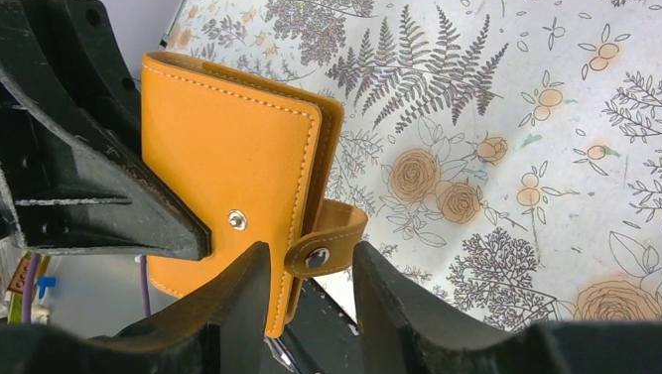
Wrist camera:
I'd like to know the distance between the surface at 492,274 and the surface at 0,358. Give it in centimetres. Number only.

26.5

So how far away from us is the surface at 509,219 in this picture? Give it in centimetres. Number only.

26.3

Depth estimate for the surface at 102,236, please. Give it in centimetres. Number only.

18.1

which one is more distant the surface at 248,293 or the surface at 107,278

surface at 107,278

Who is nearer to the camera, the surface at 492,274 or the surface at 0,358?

surface at 0,358

